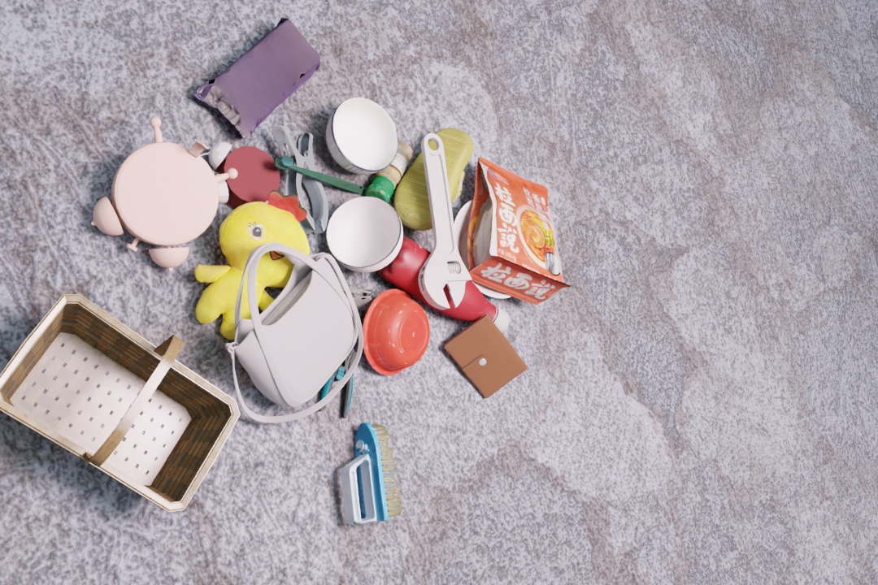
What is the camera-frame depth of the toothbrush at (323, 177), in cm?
109.4
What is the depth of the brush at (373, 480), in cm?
104.6
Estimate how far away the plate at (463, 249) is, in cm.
125.8
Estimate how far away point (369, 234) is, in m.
1.077
